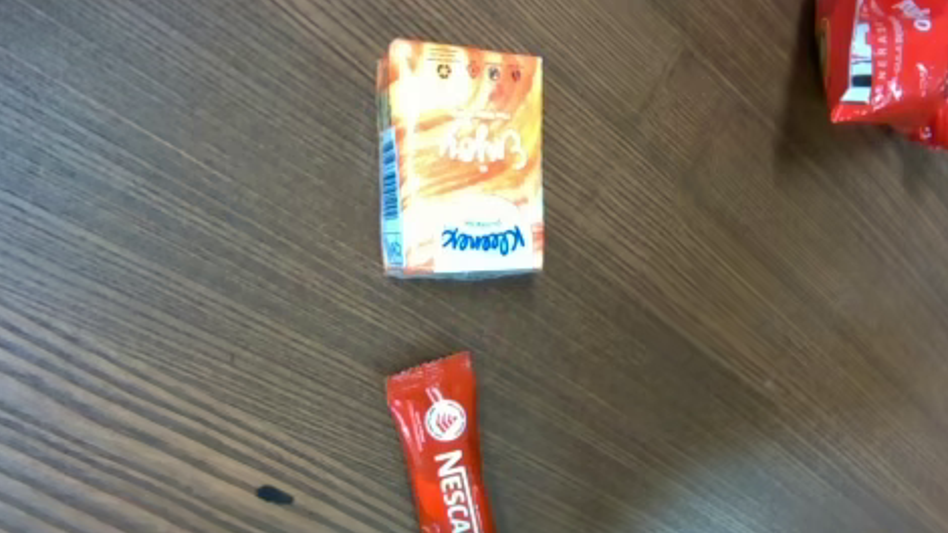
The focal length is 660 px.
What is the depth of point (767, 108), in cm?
30.1
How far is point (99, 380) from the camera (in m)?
0.203
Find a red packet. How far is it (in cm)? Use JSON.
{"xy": [432, 390], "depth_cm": 24.0}
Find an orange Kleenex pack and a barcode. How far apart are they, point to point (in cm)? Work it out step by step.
Orange Kleenex pack: at (460, 93), depth ≈ 21.2 cm
Barcode: at (392, 249), depth ≈ 22.0 cm
Gap across the image ≈ 5.5 cm
Depth gap = 22.0 - 21.2 = 0.8 cm
Total distance = √(gap across the image² + depth gap²) = √(5.5² + 0.8²) = 5.6 cm
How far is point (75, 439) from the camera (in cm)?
20.2
